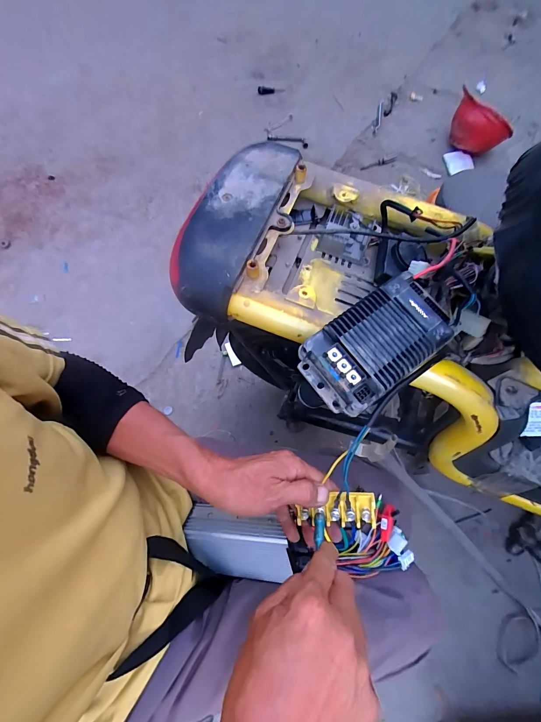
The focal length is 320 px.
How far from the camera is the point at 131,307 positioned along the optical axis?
0.98 m

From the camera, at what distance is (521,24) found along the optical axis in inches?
64.12

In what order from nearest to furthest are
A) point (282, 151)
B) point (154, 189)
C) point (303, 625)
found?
point (303, 625) < point (282, 151) < point (154, 189)

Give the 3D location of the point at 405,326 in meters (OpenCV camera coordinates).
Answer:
(0.136, -0.035, 0.320)

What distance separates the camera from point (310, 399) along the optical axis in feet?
1.85

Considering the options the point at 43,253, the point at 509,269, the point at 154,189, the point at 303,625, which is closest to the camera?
the point at 303,625

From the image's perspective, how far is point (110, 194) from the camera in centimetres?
113.6

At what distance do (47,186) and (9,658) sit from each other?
1326mm

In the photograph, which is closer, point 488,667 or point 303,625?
point 303,625

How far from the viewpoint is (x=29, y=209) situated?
1.07 m

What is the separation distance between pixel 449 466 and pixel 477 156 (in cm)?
129.6

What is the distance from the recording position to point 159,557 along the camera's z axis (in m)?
0.37

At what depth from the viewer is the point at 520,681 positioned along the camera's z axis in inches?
25.85

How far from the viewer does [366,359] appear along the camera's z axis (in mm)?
307

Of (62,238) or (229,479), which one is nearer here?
(229,479)

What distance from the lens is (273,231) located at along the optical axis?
39.7 centimetres

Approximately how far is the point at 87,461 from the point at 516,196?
47.7 centimetres

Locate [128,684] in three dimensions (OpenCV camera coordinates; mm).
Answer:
(-157, 356, 350)

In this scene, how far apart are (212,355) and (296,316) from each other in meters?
0.63

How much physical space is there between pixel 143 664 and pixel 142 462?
0.751ft

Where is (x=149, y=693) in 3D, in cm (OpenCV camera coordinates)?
(-13.7, 37.6, 36.0)

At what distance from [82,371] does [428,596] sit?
0.50 meters

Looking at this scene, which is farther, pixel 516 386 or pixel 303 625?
pixel 516 386
